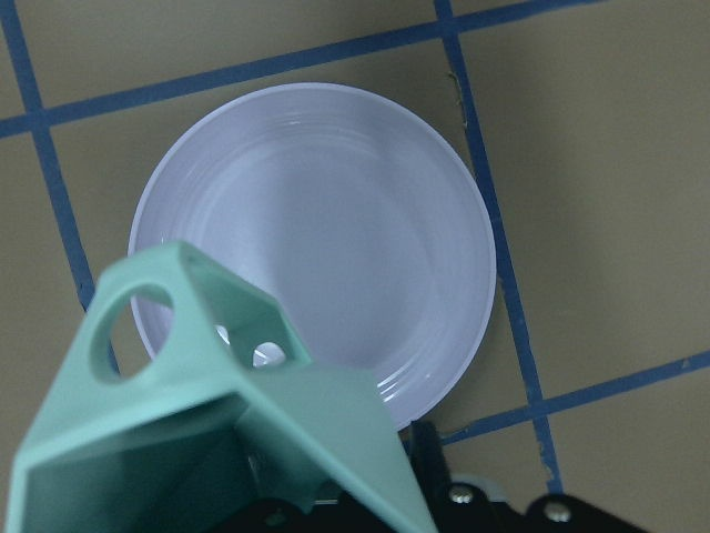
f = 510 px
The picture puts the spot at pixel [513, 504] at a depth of 0.328 meters.
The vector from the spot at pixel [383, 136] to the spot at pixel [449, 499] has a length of 0.220 meters.
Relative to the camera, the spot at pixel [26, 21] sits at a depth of 0.284 meters.
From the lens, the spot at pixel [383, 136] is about 0.293 meters away.
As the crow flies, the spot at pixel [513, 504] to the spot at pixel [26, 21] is 0.406 meters.
